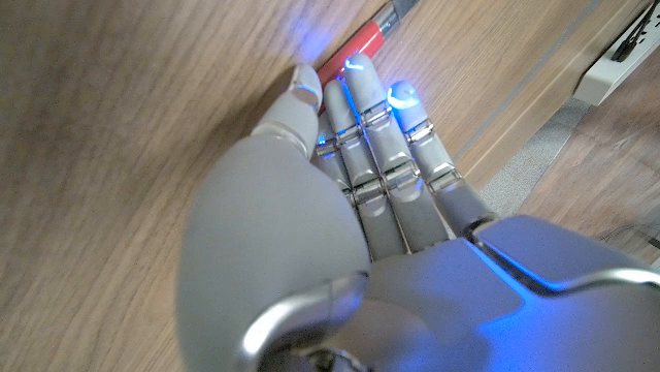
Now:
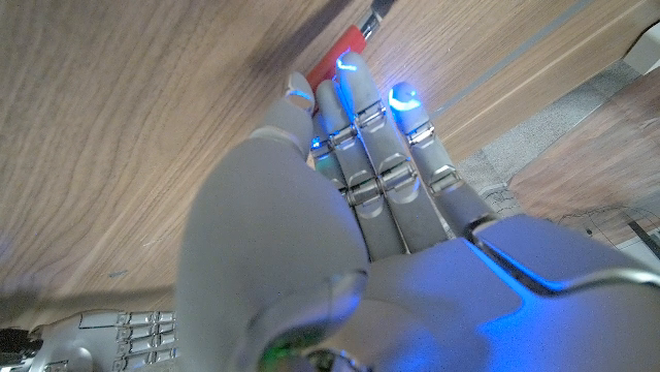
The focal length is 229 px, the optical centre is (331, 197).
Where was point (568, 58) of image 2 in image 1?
[532, 110]
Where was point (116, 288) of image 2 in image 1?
out of view
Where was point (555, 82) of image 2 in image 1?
[525, 128]
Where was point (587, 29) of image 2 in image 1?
[541, 87]
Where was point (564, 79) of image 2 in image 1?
[532, 123]
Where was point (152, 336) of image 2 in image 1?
out of view
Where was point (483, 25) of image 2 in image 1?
[460, 113]
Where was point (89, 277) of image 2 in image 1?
out of view
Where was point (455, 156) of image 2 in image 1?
hidden
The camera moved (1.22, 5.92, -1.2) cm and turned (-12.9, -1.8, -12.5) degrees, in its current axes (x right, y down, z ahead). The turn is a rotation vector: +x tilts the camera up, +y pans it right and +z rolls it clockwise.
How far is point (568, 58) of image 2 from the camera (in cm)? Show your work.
Same point in image 1: (532, 110)
Lens distortion: small, but non-square pixels can throw off triangulation
Estimated depth ~ 35.4 cm
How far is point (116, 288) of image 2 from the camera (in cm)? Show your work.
Same point in image 1: out of view, so can't triangulate
Estimated depth ~ 39.4 cm
